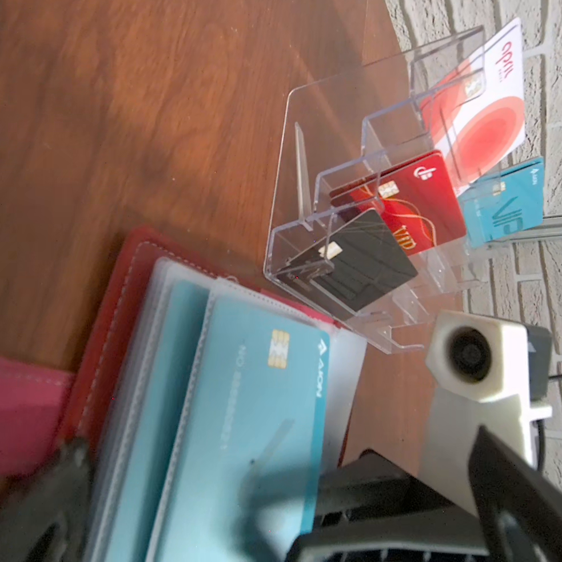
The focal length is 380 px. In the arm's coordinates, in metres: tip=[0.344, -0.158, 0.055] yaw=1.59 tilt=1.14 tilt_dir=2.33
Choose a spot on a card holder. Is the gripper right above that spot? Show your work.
Card holder: at (104, 339)
Where the gripper would land: (215, 443)
Error right in the image ~ -0.020 m
Error up in the image ~ 0.025 m
Image right, in the arm's axes = (cos(yaw), sin(yaw)) = (cos(1.59), sin(1.59)) = (-0.019, 1.000)
Image up, in the arm's axes = (-sin(yaw), cos(yaw)) = (-1.000, -0.019)
Move = error right * image right + error up * image up = -0.020 * (-0.019, 1.000) + 0.025 * (-1.000, -0.019) = (-0.025, -0.020) m
New position = tip + move = (0.344, -0.158) + (-0.025, -0.020) = (0.319, -0.178) m
Distance to move = sqrt((-0.025)**2 + (-0.020)**2) = 0.032 m
Lined up (within 0.02 m)? 0.032 >= 0.02, so no
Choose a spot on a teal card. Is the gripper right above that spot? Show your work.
Teal card: at (253, 411)
Where the gripper would land: (215, 443)
Error right in the image ~ 0.013 m
Error up in the image ~ 0.005 m
Image right, in the arm's axes = (cos(yaw), sin(yaw)) = (cos(1.59), sin(1.59)) = (-0.019, 1.000)
Image up, in the arm's axes = (-sin(yaw), cos(yaw)) = (-1.000, -0.019)
Move = error right * image right + error up * image up = 0.013 * (-0.019, 1.000) + 0.005 * (-1.000, -0.019) = (-0.005, 0.013) m
New position = tip + move = (0.344, -0.158) + (-0.005, 0.013) = (0.339, -0.145) m
Distance to move = sqrt((-0.005)**2 + 0.013**2) = 0.014 m
Lined up (within 0.02 m)? 0.014 < 0.02, so yes
